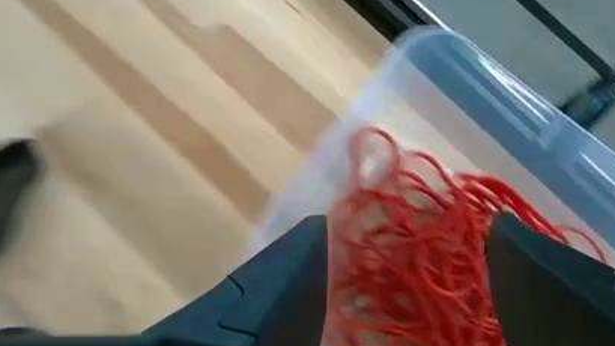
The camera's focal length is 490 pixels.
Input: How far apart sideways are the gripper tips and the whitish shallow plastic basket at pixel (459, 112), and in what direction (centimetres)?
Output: 4.5cm to the right.
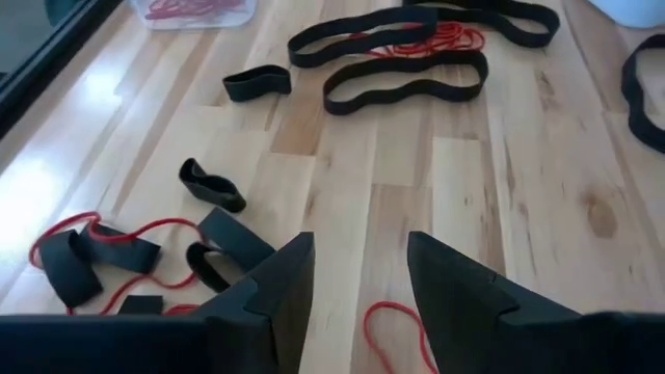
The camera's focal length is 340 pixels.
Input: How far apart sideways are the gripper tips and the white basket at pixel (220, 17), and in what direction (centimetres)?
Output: 13.1cm to the left.
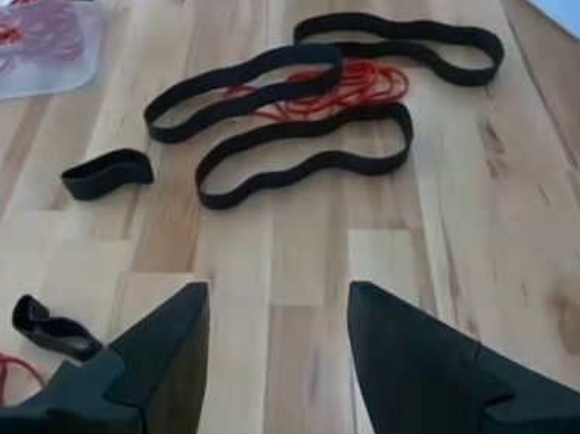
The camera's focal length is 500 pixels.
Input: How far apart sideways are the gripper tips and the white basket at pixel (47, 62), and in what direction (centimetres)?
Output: 15.2cm to the left.
